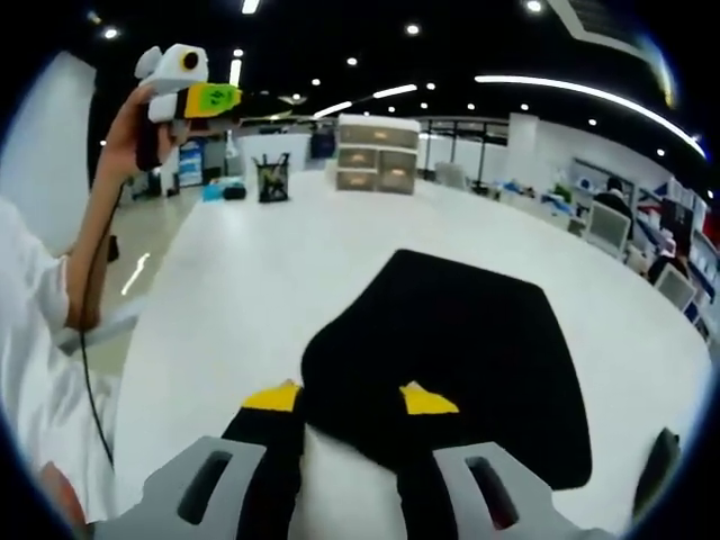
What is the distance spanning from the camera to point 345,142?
0.588m

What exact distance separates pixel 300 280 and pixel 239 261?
9.4cm

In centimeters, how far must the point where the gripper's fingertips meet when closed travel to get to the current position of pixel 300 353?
5.2

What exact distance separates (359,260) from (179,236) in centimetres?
33.5

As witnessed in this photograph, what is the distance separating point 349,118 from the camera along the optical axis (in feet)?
1.897

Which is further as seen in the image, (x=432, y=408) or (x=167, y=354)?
(x=167, y=354)

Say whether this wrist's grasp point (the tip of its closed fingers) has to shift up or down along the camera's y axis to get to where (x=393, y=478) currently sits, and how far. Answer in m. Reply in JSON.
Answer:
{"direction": "down", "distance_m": 0.037}

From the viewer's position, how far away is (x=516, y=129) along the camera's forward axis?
348.3 centimetres

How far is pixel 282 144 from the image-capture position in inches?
42.74

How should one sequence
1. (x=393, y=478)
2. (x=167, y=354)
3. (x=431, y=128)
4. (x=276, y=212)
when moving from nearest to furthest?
(x=393, y=478) < (x=167, y=354) < (x=276, y=212) < (x=431, y=128)

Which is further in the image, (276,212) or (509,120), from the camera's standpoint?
(509,120)

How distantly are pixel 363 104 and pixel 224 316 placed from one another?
668.9 centimetres

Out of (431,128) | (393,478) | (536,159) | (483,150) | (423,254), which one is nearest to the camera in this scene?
(393,478)

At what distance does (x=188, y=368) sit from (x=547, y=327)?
305 millimetres

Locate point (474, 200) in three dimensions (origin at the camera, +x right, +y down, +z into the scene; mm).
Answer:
(474, -309, 825)

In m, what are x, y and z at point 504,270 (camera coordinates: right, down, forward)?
(0.205, -0.011, 0.281)

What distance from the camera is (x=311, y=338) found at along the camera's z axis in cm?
16.4

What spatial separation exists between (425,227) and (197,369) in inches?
15.81

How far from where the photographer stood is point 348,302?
20.6 cm

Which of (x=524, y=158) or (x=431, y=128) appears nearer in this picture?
(x=524, y=158)

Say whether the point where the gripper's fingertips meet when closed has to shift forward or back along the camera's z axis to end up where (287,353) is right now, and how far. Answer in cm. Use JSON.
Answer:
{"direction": "forward", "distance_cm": 2.2}

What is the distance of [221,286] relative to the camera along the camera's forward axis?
0.214 m

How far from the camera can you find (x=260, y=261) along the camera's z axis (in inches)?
10.43

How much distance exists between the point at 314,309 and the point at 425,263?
0.507ft

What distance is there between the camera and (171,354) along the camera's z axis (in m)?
0.130

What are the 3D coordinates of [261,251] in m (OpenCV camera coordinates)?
(-0.120, -0.035, 0.291)

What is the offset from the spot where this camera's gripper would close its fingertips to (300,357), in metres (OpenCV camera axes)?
(-0.046, -0.004, 0.020)
